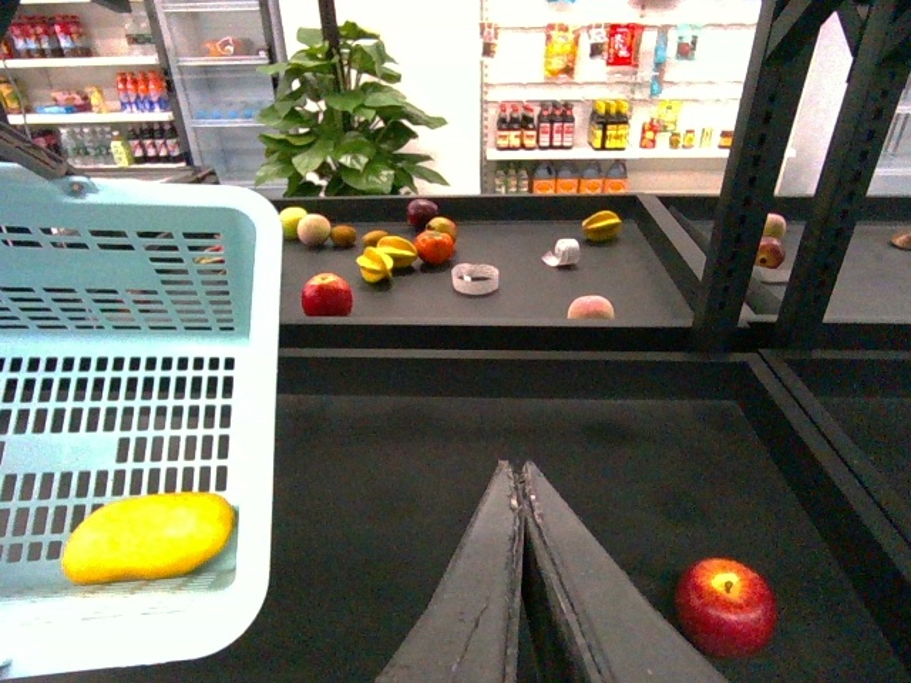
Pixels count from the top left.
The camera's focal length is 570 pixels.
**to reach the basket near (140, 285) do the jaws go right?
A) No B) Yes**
A

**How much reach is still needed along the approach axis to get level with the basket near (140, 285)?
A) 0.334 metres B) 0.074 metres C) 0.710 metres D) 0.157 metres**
A

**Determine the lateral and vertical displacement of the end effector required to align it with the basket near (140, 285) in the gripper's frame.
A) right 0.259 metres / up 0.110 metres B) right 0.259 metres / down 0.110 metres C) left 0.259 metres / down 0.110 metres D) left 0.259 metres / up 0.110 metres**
C

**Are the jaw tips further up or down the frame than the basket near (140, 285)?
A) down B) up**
A

